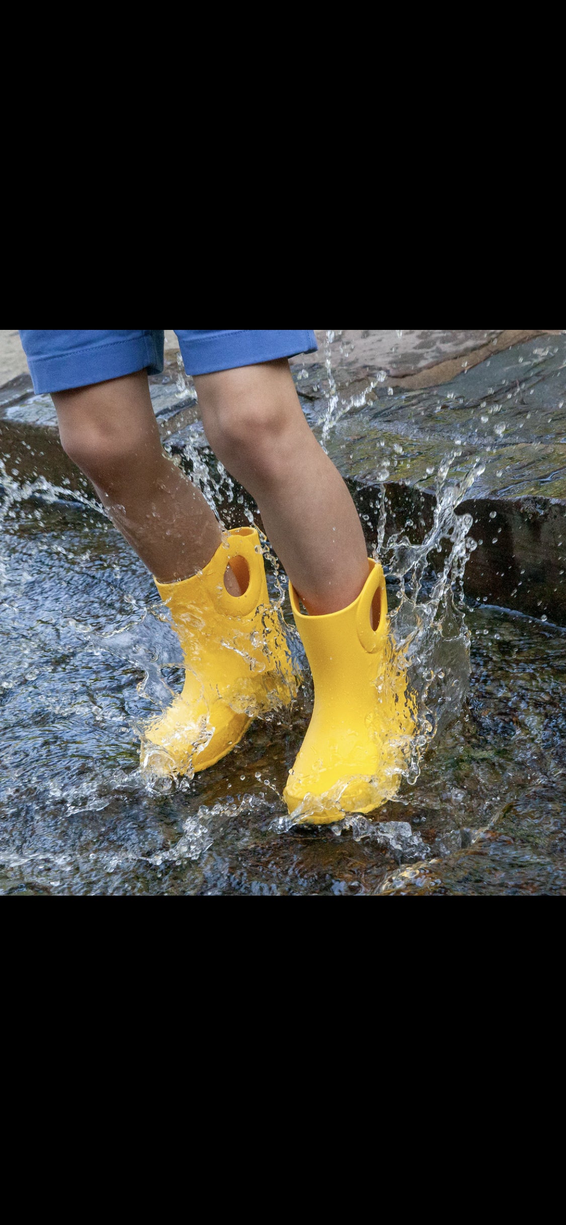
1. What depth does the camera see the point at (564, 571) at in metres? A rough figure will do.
1.3 meters
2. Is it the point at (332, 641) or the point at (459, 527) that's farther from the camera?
The point at (459, 527)
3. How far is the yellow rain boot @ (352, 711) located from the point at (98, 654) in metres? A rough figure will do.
0.4 meters
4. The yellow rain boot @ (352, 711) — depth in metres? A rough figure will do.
1.1 meters
